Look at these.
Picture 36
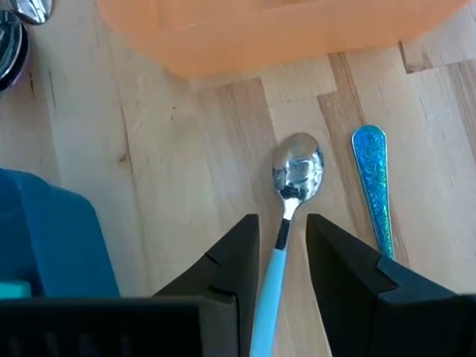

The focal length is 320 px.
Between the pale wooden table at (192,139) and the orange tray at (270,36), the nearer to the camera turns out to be the orange tray.
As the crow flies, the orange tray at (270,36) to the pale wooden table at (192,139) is 77mm.
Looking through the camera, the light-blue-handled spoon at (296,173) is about 187mm away.
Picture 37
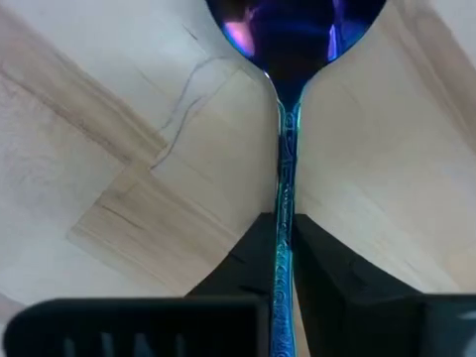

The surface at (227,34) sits 71mm from the camera.
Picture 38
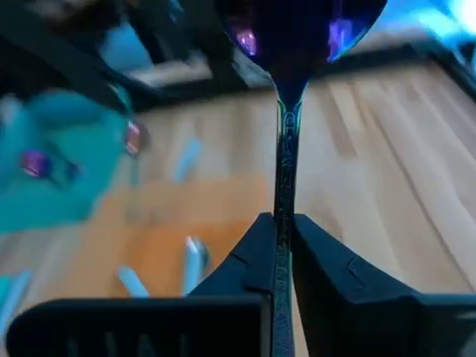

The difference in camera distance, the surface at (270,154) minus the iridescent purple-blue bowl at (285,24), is 378mm.
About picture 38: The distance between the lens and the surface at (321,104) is 513mm.
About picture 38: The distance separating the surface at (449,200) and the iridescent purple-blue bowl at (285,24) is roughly 347mm.
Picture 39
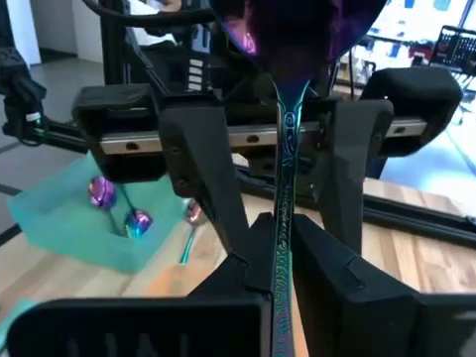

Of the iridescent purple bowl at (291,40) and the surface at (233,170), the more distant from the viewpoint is the surface at (233,170).
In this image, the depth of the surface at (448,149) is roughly 3222mm.
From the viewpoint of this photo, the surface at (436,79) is 151mm away.
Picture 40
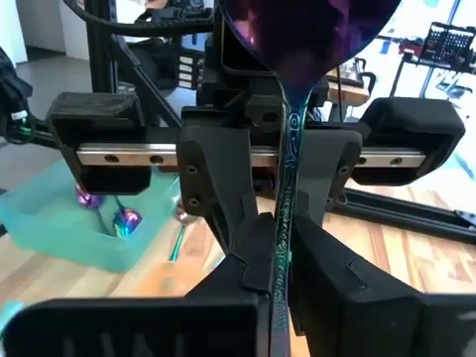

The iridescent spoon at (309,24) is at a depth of 77mm.
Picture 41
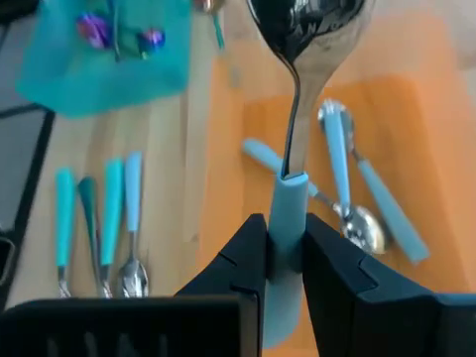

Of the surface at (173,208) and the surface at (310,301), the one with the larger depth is the surface at (173,208).
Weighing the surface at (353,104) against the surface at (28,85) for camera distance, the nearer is the surface at (353,104).
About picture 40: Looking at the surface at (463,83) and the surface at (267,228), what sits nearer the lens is the surface at (267,228).
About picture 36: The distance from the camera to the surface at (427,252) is 181mm.
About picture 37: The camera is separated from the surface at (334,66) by 76mm.
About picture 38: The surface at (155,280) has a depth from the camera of 352mm.
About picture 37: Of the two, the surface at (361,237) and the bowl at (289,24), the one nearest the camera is the bowl at (289,24).
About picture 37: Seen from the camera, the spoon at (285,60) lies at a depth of 73mm.
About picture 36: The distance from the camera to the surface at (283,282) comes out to 188mm.
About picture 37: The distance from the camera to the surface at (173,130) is 88mm.
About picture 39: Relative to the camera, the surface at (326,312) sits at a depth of 68mm.
